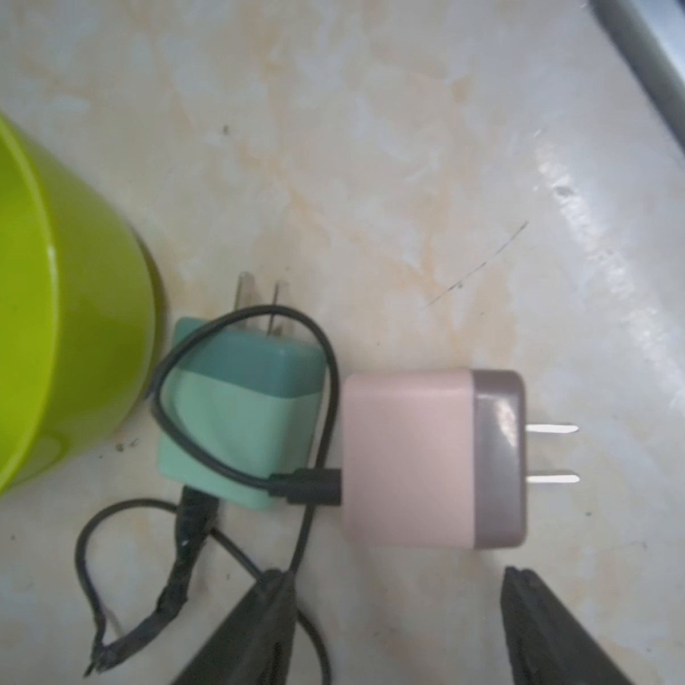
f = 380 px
(1) Using the camera on my hand, how far up or down is the pink plug adapter at pixel (431, 457) from where I point?
A) up by 3cm
B) down by 3cm
Solution: A
(2) Find the left/right offset of the pink plug adapter at pixel (431, 457) relative to the tips of the gripper. In centimeters, please. Round it.
Solution: right by 1cm
(3) Project the fingertip-to-pink plug adapter at pixel (431, 457) vector onto the approach axis: how long is it? In centimeters, please. Round it.
Solution: 1cm
